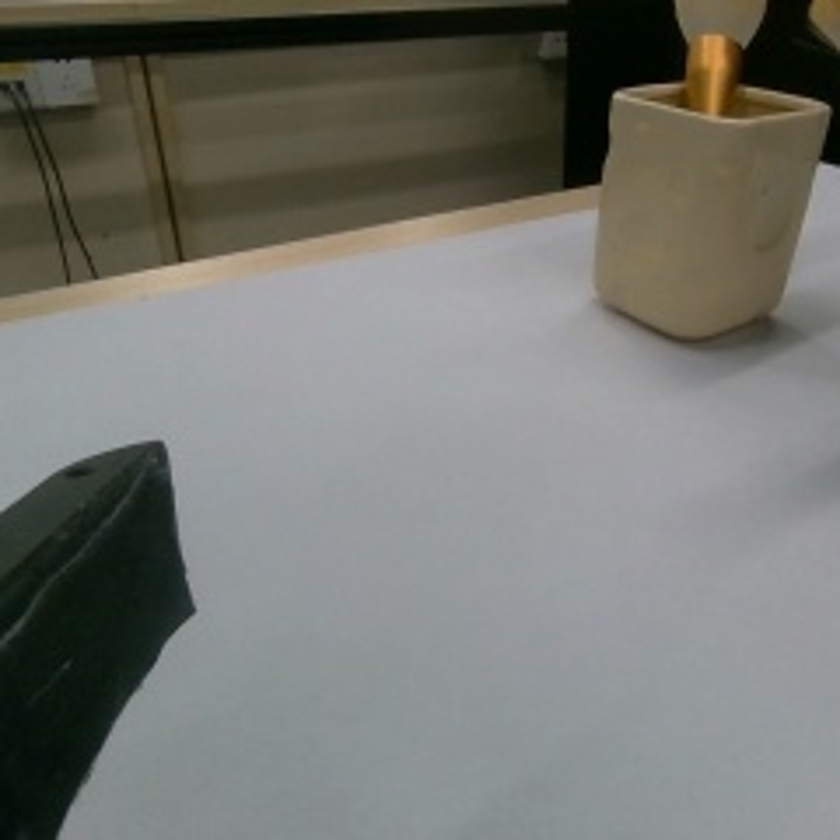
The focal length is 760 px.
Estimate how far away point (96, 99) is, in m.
1.29
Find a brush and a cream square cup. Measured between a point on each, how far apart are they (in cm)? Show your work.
Brush: pixel (715, 47), depth ≈ 37.2 cm
Cream square cup: pixel (705, 190), depth ≈ 33.6 cm
Gap across the image ≈ 8.4 cm
Depth gap = 37.2 − 33.6 = 3.6 cm
Distance = √(gap across the image² + depth gap²) = √(8.4² + 3.6²) = 9.1 cm
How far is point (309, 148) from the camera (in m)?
1.56
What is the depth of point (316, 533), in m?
0.26
